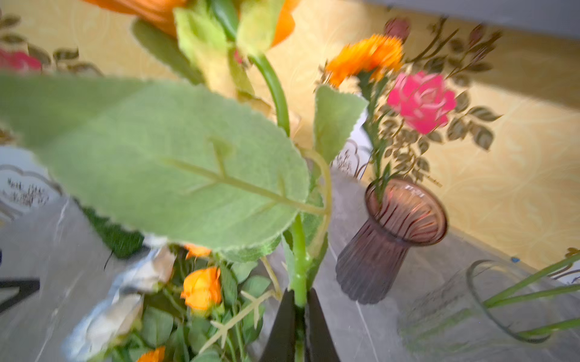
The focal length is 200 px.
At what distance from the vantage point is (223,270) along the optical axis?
0.335 m

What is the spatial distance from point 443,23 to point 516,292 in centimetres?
37.3

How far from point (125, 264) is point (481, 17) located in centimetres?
61.5

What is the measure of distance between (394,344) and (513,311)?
19.2 centimetres

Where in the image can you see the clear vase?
[471,310]

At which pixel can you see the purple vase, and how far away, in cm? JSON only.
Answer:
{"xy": [385, 238], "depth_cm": 23.9}

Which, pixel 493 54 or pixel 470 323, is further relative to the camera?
pixel 493 54

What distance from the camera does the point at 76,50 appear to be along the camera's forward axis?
0.464 metres

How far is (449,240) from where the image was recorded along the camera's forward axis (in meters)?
0.474

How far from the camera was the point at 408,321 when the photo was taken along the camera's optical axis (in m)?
0.319

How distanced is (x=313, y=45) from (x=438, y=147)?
35.1 centimetres

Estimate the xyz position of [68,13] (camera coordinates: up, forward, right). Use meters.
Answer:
(0.332, 0.430, -0.483)

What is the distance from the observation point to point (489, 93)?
347mm

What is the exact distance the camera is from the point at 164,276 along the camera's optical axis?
0.311 metres

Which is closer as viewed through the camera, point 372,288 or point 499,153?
point 372,288

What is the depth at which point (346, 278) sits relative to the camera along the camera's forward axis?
1.169ft

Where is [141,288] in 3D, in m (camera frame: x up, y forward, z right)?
(-0.143, 0.292, -0.222)

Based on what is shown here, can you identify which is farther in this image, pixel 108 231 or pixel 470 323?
pixel 108 231

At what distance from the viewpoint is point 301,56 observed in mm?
506
